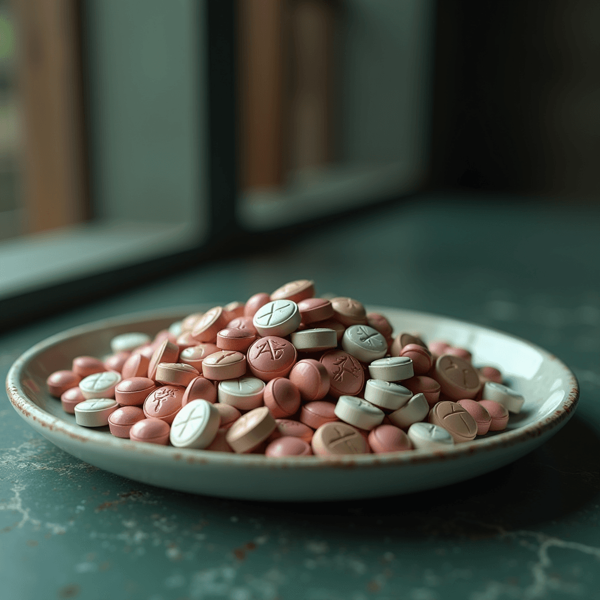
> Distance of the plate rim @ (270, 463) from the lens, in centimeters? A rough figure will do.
Around 19 centimeters
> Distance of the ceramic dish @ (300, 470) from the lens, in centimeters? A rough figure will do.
Around 19 centimeters
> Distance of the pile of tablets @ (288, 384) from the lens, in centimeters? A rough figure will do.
Around 22 centimeters
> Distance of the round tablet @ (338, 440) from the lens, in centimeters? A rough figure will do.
Around 20 centimeters
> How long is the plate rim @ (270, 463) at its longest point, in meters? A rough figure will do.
Around 0.10 meters
